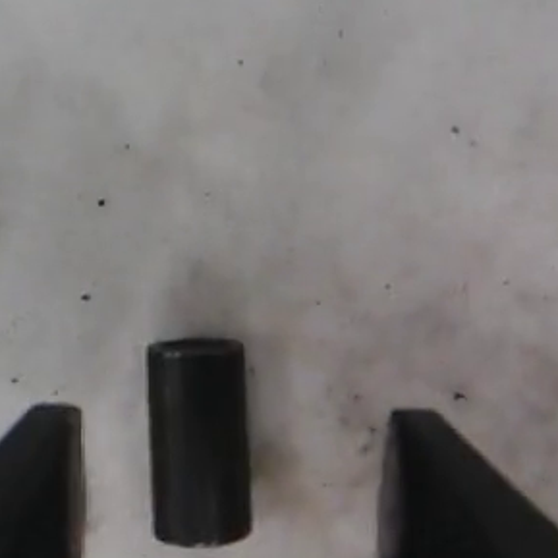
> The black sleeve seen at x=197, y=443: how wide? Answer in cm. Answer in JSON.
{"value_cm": 1.8}
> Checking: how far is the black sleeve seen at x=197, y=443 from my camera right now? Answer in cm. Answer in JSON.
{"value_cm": 16.6}
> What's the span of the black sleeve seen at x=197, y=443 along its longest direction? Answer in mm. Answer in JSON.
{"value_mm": 35}
